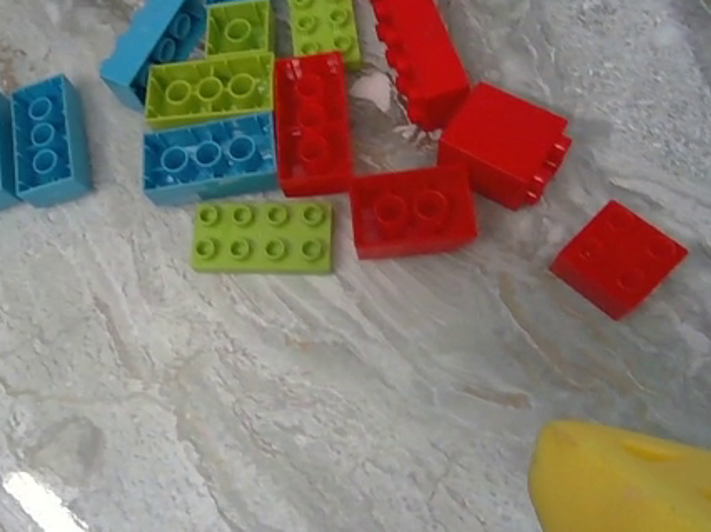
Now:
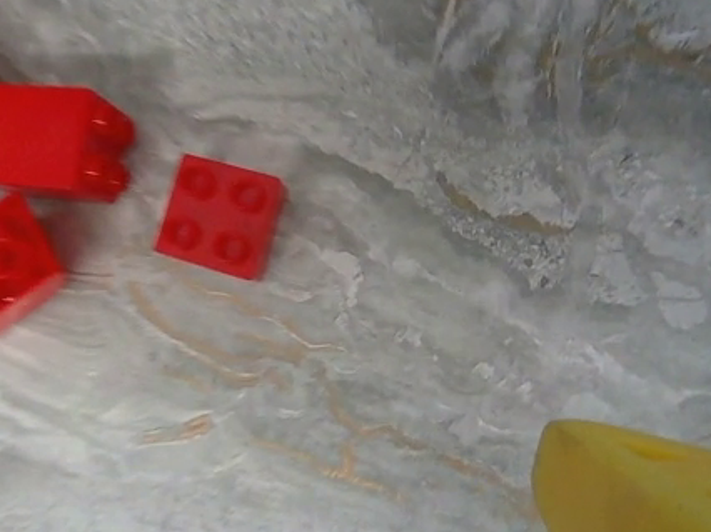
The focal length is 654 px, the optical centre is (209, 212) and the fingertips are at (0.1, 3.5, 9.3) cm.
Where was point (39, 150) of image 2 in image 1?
[509, 145]
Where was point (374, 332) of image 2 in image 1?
[703, 403]
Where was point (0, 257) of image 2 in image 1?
[429, 204]
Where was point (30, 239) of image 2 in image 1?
[459, 203]
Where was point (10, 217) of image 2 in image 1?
[451, 180]
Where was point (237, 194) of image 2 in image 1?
[648, 244]
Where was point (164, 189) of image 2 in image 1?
[564, 218]
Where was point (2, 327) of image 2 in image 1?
[393, 255]
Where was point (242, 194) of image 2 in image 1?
[652, 247]
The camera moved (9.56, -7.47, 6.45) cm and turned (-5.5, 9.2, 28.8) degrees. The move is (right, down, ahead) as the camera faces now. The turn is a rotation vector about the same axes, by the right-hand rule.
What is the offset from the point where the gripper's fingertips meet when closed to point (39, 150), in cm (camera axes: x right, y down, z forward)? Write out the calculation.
Same point in image 1: (509, 145)
Lens distortion: small
With the camera's turn undone = (509, 145) rotated by (5.5, -9.2, -28.8) degrees = (318, -20)
Parallax in x = 318 − 39 = 279 px
Pixels from centre = 318 − 209 = 109 px
Depth = (focal length × move right − pixels from centre × move ahead) ÷ parallax = (654 × 9.56 − 109 × 6.45) ÷ 279 = (6252.24 − 703.05) ÷ 279 = 5549.19 ÷ 279 = 19.9 cm
Right of the camera = (x − centre x) × depth ÷ focal length = (39 − 209) × 19.9 ÷ 654 = -5.2 cm
Down from the camera = (y − centre y) × depth ÷ focal length = (150 − 212) × 19.9 ÷ 654 = -1.9 cm
From the fingertips = (right, down, depth) − fingertips = (-5.2, -1.9, 19.9) − (0.1, 3.5, 9.3) = (-5.3, -5.4, 10.6) cm
Would the fingertips close on that exact spot? no
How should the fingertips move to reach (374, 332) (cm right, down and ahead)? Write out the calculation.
Same point in image 1: (703, 403)
Lens distortion: small
With the camera's turn undone = (703, 403) rotated by (5.5, -9.2, -28.8) degrees = (568, 116)
Parallax in y = 116 − 332 = -216 px
Pixels from centre = 116 − 212 = -96 px
Depth = (focal length × move down − pixels from centre × move ahead) ÷ parallax = (654 × (-7.47) − (-96) × 6.45) ÷ (-216) = (-4885.38 − (-619.2)) ÷ (-216) = -4266.18 ÷ (-216) = 19.8 cm
Right of the camera = (x − centre x) × depth ÷ focal length = (374 − 209) × 19.8 ÷ 654 = 5.0 cm
Down from the camera = (y − centre y) × depth ÷ focal length = (332 − 212) × 19.8 ÷ 654 = 3.6 cm
From the fingertips = (right, down, depth) − fingertips = (5.0, 3.6, 19.8) − (0.1, 3.5, 9.3) = (4.9, 0.1, 10.5) cm
Would the fingertips close on that exact spot? no
